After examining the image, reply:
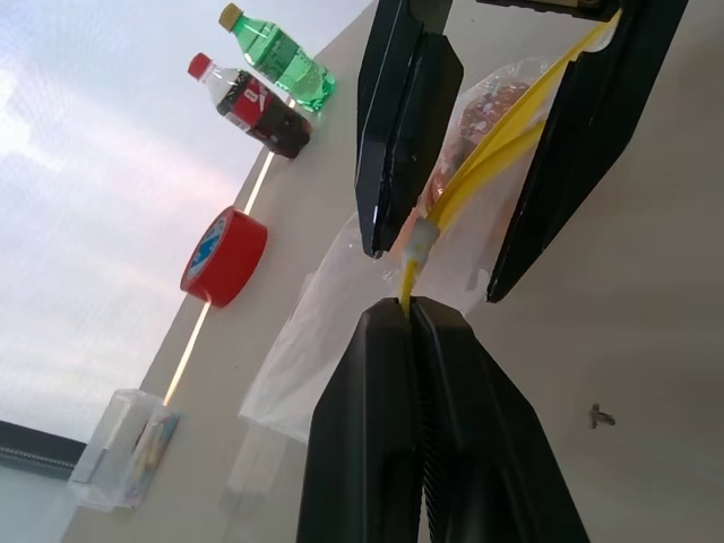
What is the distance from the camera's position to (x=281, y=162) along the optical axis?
666 mm

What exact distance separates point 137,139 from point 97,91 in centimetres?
9.8

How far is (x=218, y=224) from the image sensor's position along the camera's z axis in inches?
21.33

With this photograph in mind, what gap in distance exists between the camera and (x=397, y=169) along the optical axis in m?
0.106

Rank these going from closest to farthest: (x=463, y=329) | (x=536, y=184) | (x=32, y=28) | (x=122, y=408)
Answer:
(x=463, y=329) < (x=536, y=184) < (x=122, y=408) < (x=32, y=28)

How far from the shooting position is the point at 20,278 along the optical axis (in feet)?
2.358

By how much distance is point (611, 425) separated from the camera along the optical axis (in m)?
0.135

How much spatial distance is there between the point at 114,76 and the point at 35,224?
0.958ft

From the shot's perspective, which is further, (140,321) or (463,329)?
(140,321)

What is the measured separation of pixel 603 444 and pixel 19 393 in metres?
0.876

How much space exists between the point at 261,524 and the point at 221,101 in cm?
48.1

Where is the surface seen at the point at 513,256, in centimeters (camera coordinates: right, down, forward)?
(3.4, -0.5, 10.2)

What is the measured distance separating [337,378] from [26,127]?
875 mm

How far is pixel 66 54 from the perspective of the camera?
28.86 inches

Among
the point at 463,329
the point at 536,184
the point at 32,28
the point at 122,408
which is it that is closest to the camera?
the point at 463,329

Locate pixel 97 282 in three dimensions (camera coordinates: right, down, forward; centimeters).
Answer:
(-47.0, 1.0, 78.6)

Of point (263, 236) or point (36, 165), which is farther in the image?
point (36, 165)

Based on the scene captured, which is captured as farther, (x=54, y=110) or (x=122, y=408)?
(x=54, y=110)

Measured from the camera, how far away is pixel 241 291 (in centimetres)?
51.4

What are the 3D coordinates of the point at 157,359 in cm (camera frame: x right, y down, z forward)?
(-29.9, 12.1, 65.0)

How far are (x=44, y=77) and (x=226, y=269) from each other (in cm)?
53.5

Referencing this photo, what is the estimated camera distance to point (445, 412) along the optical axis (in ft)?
0.206

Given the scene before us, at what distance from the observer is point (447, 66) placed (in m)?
0.104
